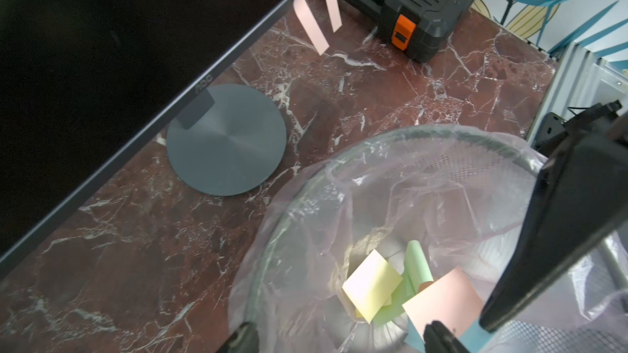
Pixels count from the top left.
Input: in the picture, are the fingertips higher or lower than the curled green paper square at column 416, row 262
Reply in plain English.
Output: In the picture, the fingertips appear lower than the curled green paper square at column 416, row 262.
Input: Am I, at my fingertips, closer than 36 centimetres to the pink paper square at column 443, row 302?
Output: yes
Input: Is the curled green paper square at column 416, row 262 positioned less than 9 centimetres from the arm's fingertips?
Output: no
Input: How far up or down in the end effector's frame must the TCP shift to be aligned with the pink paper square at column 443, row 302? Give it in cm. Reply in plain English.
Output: The up/down move of the end effector in its own frame that lines it up with the pink paper square at column 443, row 302 is 11.6 centimetres down.
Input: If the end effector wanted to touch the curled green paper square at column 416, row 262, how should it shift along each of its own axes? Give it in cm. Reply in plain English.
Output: Measured from the fingertips in the gripper's frame, the curled green paper square at column 416, row 262 lies 9.1 centimetres right, 10.7 centimetres down and 15.8 centimetres forward.
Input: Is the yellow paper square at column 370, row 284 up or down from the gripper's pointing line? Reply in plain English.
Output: For pointing at the yellow paper square at column 370, row 284, the required vertical shift in the gripper's own frame is down.
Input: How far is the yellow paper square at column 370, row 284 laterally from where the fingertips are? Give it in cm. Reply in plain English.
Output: Seen from the wrist camera, the yellow paper square at column 370, row 284 is offset from the fingertips by 3.9 centimetres right.
